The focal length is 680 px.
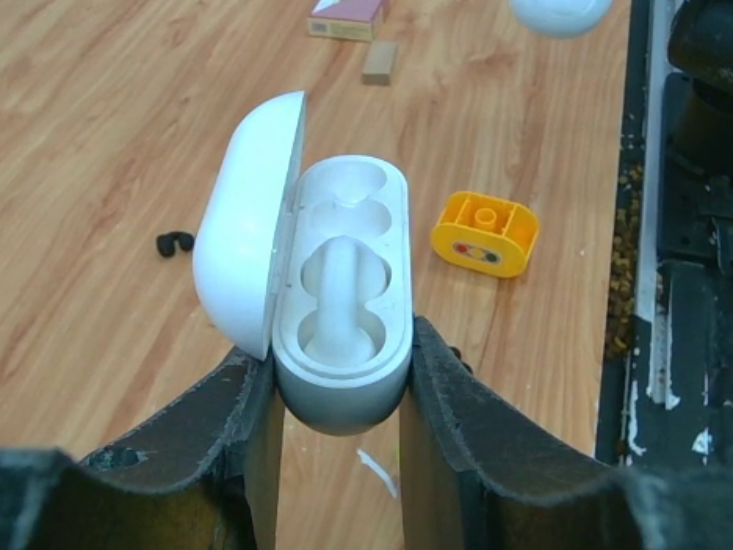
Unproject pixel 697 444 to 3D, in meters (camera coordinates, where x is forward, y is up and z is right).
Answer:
(0.369, -0.090, 0.178)

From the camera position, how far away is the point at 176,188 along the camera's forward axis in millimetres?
523

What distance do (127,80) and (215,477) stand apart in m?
0.623

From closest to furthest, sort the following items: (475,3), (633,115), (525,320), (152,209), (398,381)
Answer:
1. (398,381)
2. (525,320)
3. (152,209)
4. (633,115)
5. (475,3)

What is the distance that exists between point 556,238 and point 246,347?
1.274ft

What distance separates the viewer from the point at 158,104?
0.595 meters

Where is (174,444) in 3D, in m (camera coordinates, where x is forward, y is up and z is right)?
(0.079, -0.020, -0.022)

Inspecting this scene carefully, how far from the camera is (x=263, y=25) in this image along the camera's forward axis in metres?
0.663

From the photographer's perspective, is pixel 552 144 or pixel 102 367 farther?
pixel 552 144

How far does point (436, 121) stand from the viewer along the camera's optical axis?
550 mm

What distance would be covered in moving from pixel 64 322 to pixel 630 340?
1.193ft

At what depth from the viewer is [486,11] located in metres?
0.650

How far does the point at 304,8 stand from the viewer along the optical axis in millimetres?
678

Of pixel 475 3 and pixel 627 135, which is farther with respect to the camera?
pixel 475 3

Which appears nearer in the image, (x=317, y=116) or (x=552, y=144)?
(x=552, y=144)

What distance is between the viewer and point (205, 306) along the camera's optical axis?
104 millimetres

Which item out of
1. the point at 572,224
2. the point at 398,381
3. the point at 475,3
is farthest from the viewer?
the point at 475,3

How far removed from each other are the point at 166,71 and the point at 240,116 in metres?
0.111

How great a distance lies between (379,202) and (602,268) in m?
0.349

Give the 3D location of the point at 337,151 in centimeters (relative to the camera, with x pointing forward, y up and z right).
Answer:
(53.7, 9.9, -2.3)

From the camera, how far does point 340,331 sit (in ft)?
0.372

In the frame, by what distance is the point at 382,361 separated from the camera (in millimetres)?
109
